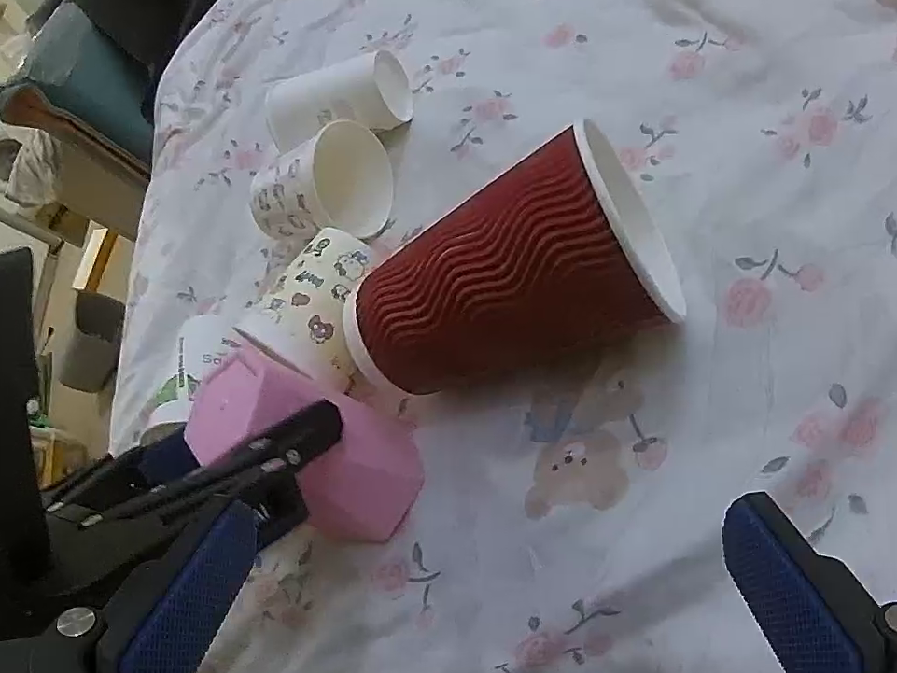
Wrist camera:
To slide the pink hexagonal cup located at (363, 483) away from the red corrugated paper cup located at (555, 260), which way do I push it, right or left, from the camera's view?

Left.

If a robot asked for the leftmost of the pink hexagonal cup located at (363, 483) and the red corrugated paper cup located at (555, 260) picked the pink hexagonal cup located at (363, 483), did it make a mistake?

No.

